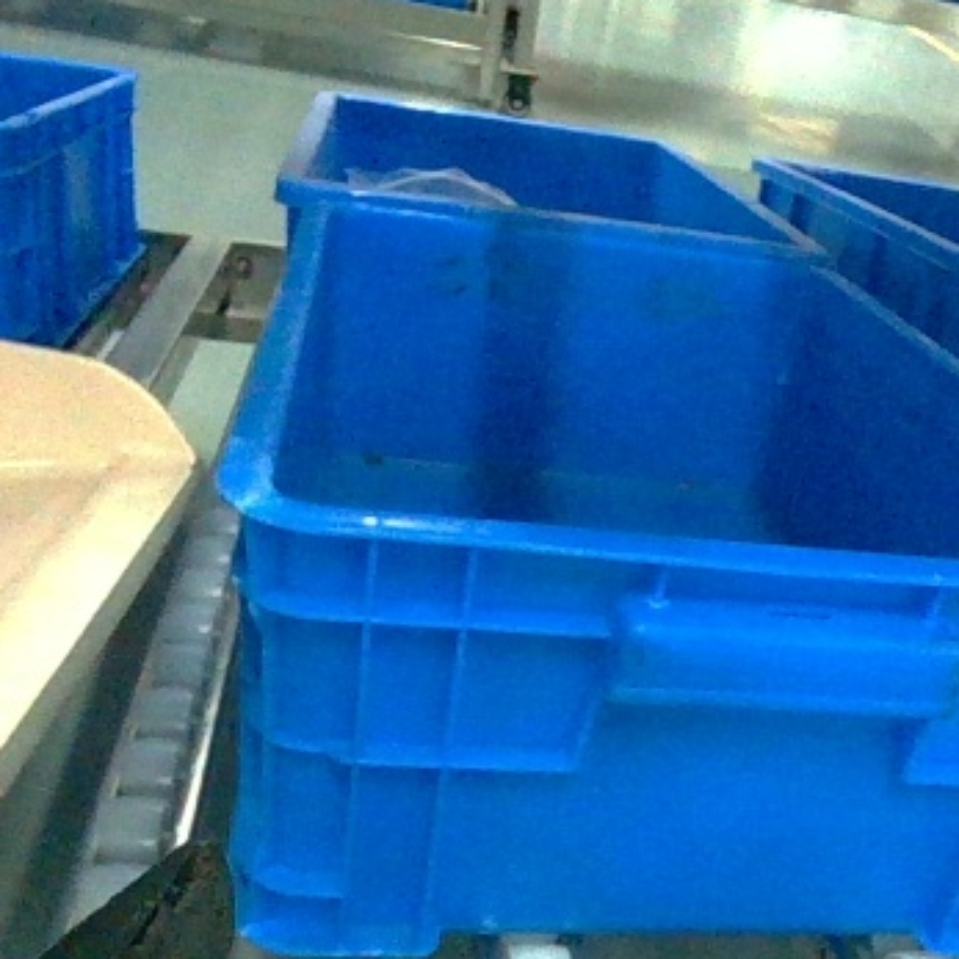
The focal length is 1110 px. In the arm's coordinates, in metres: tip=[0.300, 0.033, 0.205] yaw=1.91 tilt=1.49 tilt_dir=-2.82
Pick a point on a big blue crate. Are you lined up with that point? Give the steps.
Big blue crate: at (678, 606)
Where the gripper would land if lowered vertically: below the picture
Offset right in the picture: about 0.042 m
Offset up in the picture: about 0.190 m
Picture right, in the arm's axes = (cos(yaw), sin(yaw)) = (cos(1.91), sin(1.91)) = (-0.333, 0.943)
Picture up, in the arm's axes = (-sin(yaw), cos(yaw)) = (-0.943, -0.333)
Move = offset right * picture right + offset up * picture up = 0.042 * (-0.333, 0.943) + 0.190 * (-0.943, -0.333) = (-0.193, -0.024) m
Target = tip + move = (0.300, 0.033) + (-0.193, -0.024) = (0.107, 0.009) m
Distance to move = sqrt((-0.193)^2 + (-0.024)^2) = 0.194 m
Lined up (within 0.02 m)? 0.194 >= 0.02, so no
